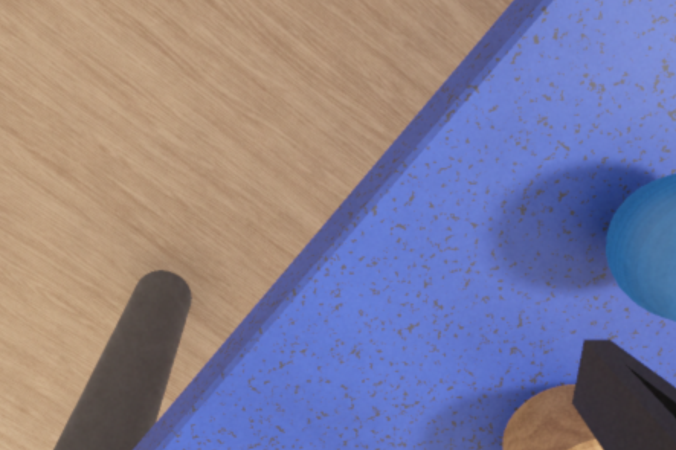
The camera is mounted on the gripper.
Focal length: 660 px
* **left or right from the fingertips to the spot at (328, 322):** right
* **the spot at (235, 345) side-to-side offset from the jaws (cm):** left: 1.6
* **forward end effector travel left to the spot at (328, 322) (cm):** 12.0
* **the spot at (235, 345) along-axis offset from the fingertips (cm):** 13.1
